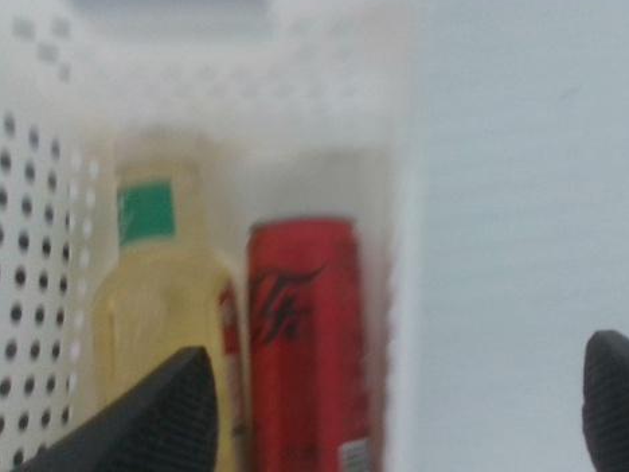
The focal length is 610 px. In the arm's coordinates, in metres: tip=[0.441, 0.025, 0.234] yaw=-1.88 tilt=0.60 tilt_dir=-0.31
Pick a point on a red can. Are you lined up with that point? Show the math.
Red can: at (309, 393)
Spot straight below the gripper: (399, 379)
Gap right in the picture ≈ -0.037 m
Gap up in the picture ≈ -0.003 m
Picture right, in the arm's axes = (cos(yaw), sin(yaw)) = (cos(-1.88), sin(-1.88)) = (-0.304, -0.953)
Picture up, in the arm's axes = (-sin(yaw), cos(yaw)) = (0.953, -0.304)
Move = gap right · picture right + gap up · picture up = -0.037 · (-0.304, -0.953) + (-0.003) · (0.953, -0.304) = (0.008, 0.036) m
Target = tip + move = (0.441, 0.025) + (0.008, 0.036) = (0.449, 0.061) m
Distance to move = √(0.008² + 0.036²) = 0.037 m
Lined up (within 0.02 m)? 0.037 ≥ 0.02, so no
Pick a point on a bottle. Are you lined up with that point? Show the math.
Bottle: at (165, 301)
Spot straight below the gripper: (399, 379)
Gap right in the picture ≈ -0.094 m
Gap up in the picture ≈ 0.034 m
Picture right, in the arm's axes = (cos(yaw), sin(yaw)) = (cos(-1.88), sin(-1.88)) = (-0.304, -0.953)
Picture up, in the arm's axes = (-sin(yaw), cos(yaw)) = (0.953, -0.304)
Move = gap right · picture right + gap up · picture up = -0.094 · (-0.304, -0.953) + 0.034 · (0.953, -0.304) = (0.061, 0.079) m
Target = tip + move = (0.441, 0.025) + (0.061, 0.079) = (0.502, 0.104) m
Distance to move = √(0.061² + 0.079²) = 0.100 m
Lined up (within 0.02 m)? 0.100 ≥ 0.02, so no
